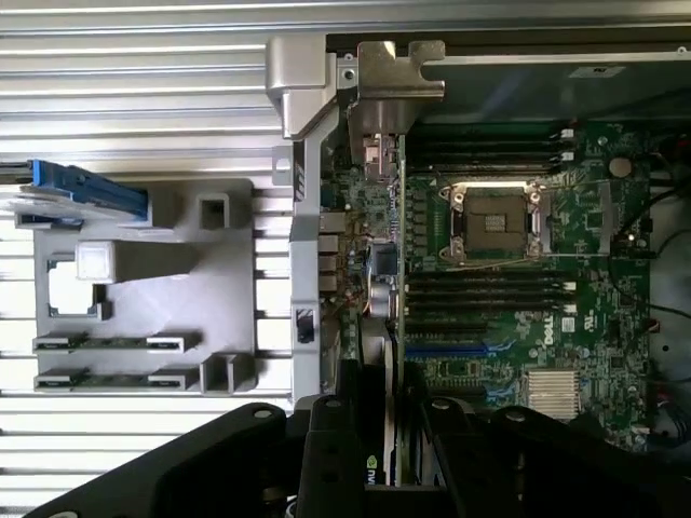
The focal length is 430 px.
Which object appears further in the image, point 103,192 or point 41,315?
point 41,315

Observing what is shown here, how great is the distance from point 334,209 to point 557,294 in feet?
0.71

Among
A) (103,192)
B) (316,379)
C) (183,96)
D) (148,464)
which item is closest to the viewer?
(148,464)

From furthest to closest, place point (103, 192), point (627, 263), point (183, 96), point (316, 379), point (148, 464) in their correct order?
point (183, 96)
point (627, 263)
point (103, 192)
point (316, 379)
point (148, 464)

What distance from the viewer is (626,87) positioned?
302 mm

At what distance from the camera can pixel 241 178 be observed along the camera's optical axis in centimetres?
41.6

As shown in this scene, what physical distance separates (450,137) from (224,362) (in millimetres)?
298

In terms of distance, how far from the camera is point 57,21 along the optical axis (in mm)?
418

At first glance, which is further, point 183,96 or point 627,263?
point 183,96

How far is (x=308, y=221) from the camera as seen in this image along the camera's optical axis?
0.26m

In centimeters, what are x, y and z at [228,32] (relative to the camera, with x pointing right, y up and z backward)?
(-11.3, 22.4, -40.8)

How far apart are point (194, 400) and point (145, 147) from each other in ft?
0.85

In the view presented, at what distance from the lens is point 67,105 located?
0.42 m

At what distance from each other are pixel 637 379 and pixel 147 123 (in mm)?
528

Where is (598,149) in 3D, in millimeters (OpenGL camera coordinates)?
(231, 104, -383)

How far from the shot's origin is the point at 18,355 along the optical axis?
434 millimetres

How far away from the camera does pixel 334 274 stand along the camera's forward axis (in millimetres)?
384

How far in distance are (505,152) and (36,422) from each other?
0.54 meters

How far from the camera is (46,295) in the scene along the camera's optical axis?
0.42m

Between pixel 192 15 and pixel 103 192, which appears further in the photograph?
pixel 192 15

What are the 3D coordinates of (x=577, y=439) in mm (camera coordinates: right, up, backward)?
(52, -39, -94)

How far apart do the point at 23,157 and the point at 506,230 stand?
0.48m

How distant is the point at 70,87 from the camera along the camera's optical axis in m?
0.42
